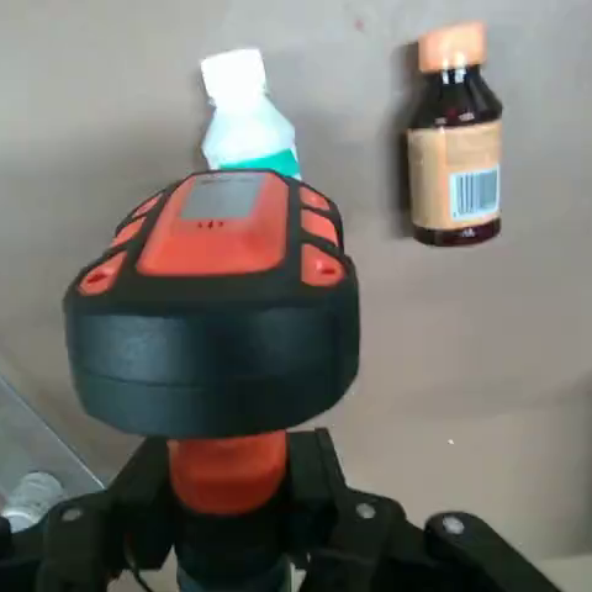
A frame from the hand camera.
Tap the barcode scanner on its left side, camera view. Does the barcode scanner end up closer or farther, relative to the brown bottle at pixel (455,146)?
closer
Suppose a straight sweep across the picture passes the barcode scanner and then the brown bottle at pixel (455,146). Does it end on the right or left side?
right
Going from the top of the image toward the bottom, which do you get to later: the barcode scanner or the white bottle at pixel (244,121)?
the barcode scanner
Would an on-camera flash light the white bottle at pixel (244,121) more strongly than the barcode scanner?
no
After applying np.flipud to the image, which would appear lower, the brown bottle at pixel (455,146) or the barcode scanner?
the brown bottle
